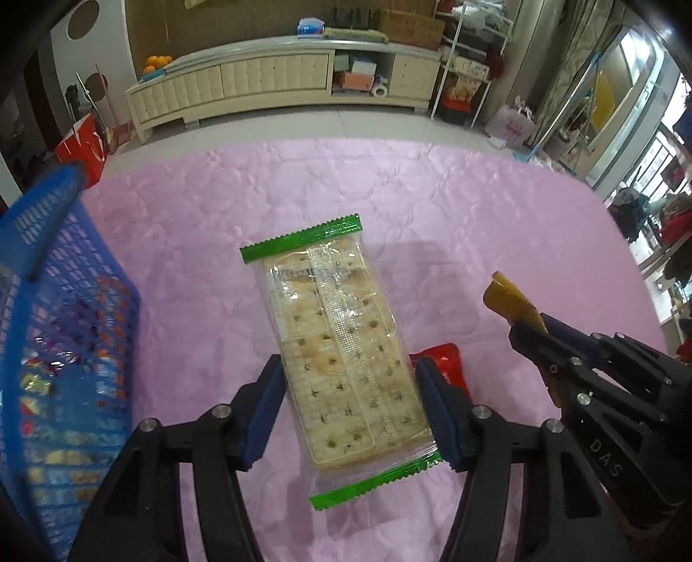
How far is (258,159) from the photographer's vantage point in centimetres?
26.1

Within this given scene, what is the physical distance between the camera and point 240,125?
1047 millimetres

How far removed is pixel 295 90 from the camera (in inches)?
40.86

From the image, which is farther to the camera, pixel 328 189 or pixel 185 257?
pixel 328 189

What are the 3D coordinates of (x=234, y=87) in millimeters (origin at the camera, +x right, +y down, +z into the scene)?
(-571, -993, 932)

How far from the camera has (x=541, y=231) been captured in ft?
0.841

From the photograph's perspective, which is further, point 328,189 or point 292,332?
point 328,189

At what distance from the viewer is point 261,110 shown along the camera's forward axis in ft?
3.702

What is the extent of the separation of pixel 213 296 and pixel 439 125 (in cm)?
151.6

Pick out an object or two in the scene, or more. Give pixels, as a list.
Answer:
- blue plastic mesh basket [65,328]

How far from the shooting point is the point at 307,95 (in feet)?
3.516

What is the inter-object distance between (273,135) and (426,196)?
1.044 metres

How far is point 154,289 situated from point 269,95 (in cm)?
131.4

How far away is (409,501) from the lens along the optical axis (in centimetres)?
12.5

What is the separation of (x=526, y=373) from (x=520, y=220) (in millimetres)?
181

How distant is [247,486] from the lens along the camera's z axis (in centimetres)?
12.1

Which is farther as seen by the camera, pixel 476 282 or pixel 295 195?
pixel 295 195

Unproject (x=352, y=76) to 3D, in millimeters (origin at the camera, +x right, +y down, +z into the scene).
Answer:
(12, -1080, 1024)
